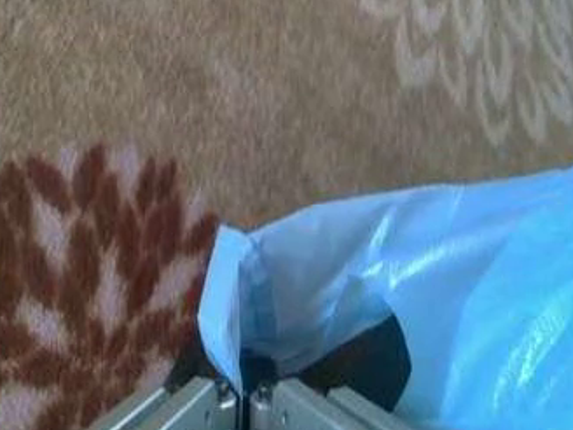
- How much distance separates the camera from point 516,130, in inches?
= 21.5
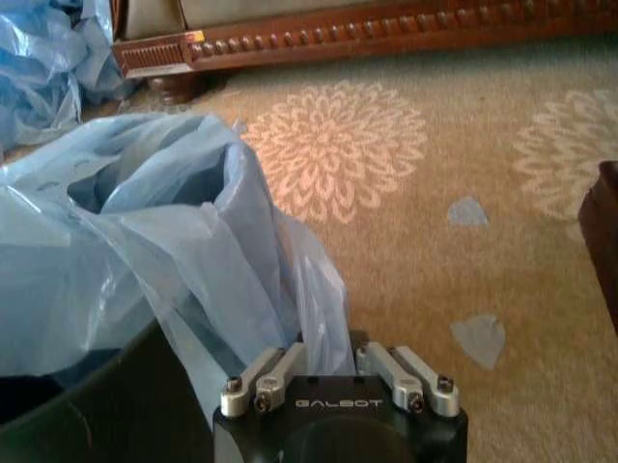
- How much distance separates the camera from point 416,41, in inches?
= 27.7
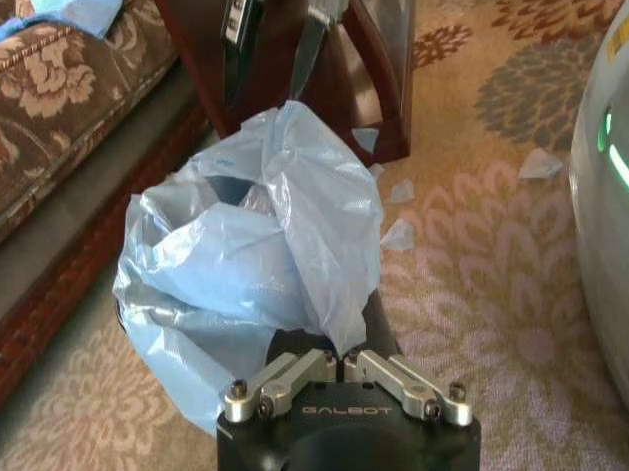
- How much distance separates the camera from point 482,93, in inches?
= 29.1
